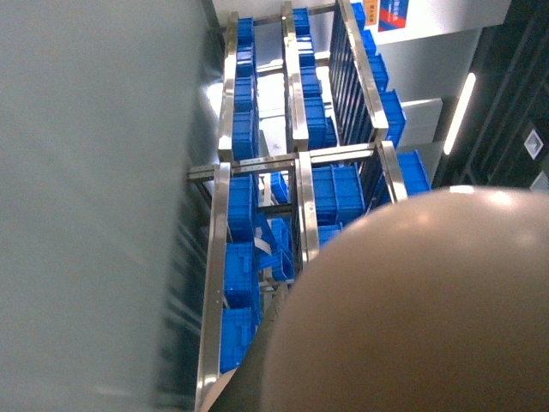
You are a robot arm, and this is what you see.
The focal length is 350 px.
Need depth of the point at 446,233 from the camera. 6.5 cm
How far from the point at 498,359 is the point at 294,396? 3.6 cm
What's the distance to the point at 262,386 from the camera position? 8.0 cm
